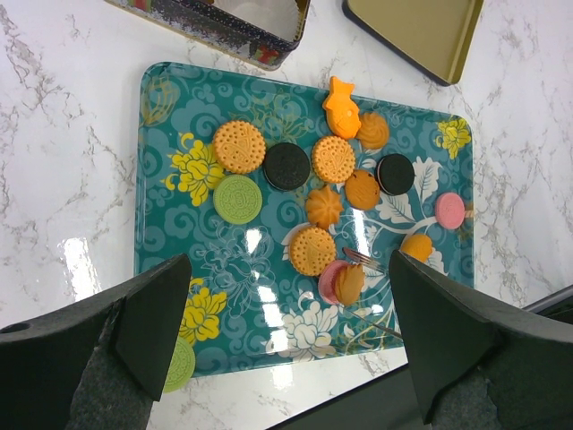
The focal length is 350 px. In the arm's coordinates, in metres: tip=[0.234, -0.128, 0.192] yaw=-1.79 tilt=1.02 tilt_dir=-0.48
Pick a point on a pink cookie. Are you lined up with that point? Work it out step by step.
Pink cookie: pixel (450, 210)
Where the gripper would land if lowered vertically: (213, 253)
Gap right in the image ≈ 0.280 m
Gap up in the image ≈ 0.049 m
Image right, in the arm's axes = (cos(yaw), sin(yaw)) = (cos(-1.79), sin(-1.79)) = (-0.217, -0.976)
Image up, in the arm's axes = (-sin(yaw), cos(yaw)) = (0.976, -0.217)
Move = gap right · image right + gap up · image up = 0.280 · (-0.217, -0.976) + 0.049 · (0.976, -0.217) = (-0.013, -0.284) m
Goal = tip + move = (0.234, -0.128) + (-0.013, -0.284) = (0.221, -0.412) m
Length of the move = √((-0.013)² + (-0.284)²) = 0.284 m
Lined up (within 0.02 m)? 0.284 ≥ 0.02, so no
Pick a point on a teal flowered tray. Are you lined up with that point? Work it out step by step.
Teal flowered tray: pixel (255, 313)
Where the gripper would land if lowered vertically: (213, 253)
Gap right in the image ≈ 0.040 m
Gap up in the image ≈ -0.056 m
Image right, in the arm's axes = (cos(yaw), sin(yaw)) = (cos(-1.79), sin(-1.79)) = (-0.217, -0.976)
Image up, in the arm's axes = (-sin(yaw), cos(yaw)) = (0.976, -0.217)
Move = gap right · image right + gap up · image up = 0.040 · (-0.217, -0.976) + (-0.056) · (0.976, -0.217) = (-0.063, -0.027) m
Goal = tip + move = (0.234, -0.128) + (-0.063, -0.027) = (0.171, -0.155) m
Length of the move = √((-0.063)² + (-0.027)²) = 0.069 m
Lined up (within 0.02 m)? 0.069 ≥ 0.02, so no
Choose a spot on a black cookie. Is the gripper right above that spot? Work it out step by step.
Black cookie: pixel (285, 165)
Where the gripper would land if lowered vertically: (213, 253)
Gap right in the image ≈ 0.063 m
Gap up in the image ≈ 0.083 m
Image right, in the arm's axes = (cos(yaw), sin(yaw)) = (cos(-1.79), sin(-1.79)) = (-0.217, -0.976)
Image up, in the arm's axes = (-sin(yaw), cos(yaw)) = (0.976, -0.217)
Move = gap right · image right + gap up · image up = 0.063 · (-0.217, -0.976) + 0.083 · (0.976, -0.217) = (0.067, -0.079) m
Goal = tip + move = (0.234, -0.128) + (0.067, -0.079) = (0.301, -0.207) m
Length of the move = √(0.067² + (-0.079)²) = 0.104 m
Lined up (within 0.02 m)? 0.104 ≥ 0.02, so no
